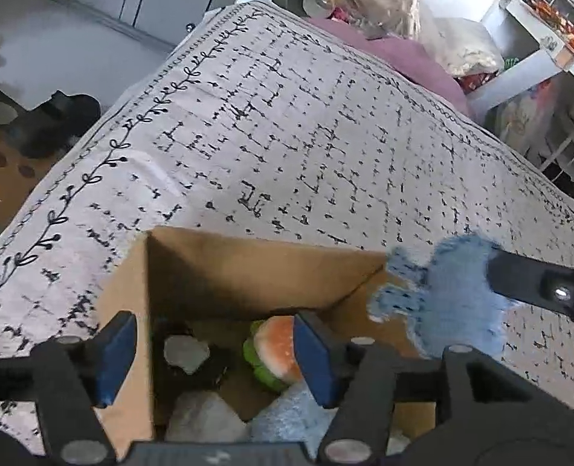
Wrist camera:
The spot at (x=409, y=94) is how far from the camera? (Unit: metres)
approximately 0.661 m

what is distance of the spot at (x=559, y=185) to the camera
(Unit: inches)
approximately 47.9 in

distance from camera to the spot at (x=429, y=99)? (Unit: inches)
approximately 27.1 in

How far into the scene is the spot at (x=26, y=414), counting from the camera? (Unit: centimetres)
approximately 19.8 cm

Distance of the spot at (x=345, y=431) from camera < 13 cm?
yes

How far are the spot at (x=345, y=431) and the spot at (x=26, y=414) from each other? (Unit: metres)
approximately 0.206 m

